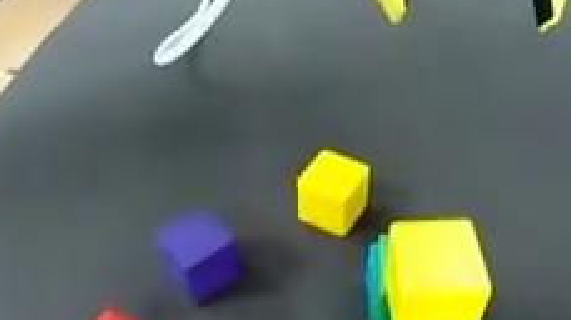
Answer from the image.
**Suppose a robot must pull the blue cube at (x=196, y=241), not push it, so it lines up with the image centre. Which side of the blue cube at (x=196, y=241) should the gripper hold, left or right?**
right

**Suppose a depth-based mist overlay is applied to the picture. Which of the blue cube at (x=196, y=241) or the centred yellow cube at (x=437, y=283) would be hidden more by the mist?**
the blue cube

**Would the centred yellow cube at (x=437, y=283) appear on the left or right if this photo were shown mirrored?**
left

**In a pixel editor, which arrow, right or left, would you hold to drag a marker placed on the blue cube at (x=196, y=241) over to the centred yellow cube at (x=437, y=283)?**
right

